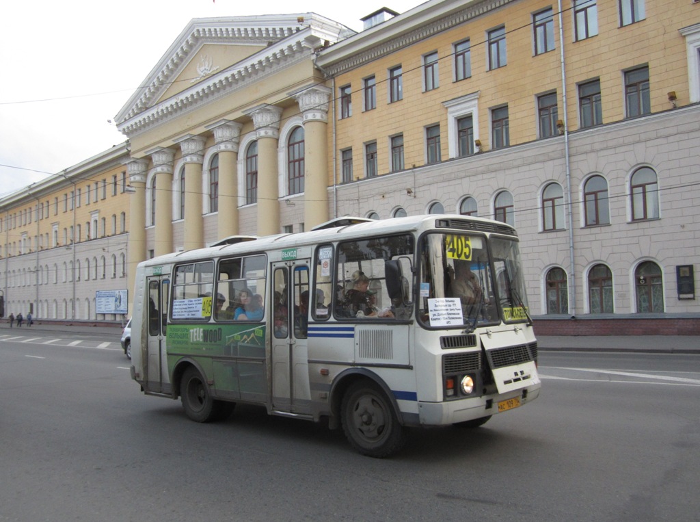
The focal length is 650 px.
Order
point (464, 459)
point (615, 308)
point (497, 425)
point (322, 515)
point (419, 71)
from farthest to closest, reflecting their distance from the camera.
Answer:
point (419, 71) > point (615, 308) > point (497, 425) > point (464, 459) > point (322, 515)

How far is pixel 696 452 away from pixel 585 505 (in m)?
2.24

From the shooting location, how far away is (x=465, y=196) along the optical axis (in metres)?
29.1

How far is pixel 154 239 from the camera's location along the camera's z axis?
50500 mm

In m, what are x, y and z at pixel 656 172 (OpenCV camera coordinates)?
(11.10, -3.19, 23.38)

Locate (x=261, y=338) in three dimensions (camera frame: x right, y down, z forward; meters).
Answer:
(-1.15, 1.01, 8.40)

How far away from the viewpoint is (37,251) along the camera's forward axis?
66.8m

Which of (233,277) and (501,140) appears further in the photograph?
(501,140)

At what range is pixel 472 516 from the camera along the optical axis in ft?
16.5

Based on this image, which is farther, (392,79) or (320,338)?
(392,79)

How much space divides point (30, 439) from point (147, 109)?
43.0 m

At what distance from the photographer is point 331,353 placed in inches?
293

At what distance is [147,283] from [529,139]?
20.1m

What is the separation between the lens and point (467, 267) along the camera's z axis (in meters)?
6.93

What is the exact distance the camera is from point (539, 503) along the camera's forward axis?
5.26 meters

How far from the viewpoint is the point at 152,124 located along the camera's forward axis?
48406 millimetres

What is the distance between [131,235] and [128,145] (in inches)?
286

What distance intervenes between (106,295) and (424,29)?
35684mm

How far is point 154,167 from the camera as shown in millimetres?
49219

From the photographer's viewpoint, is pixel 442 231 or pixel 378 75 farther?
pixel 378 75

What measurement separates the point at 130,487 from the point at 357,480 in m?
2.19

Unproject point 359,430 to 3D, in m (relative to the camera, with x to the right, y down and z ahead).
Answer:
(0.10, 1.88, 7.14)

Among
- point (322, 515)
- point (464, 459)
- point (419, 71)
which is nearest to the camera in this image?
point (322, 515)
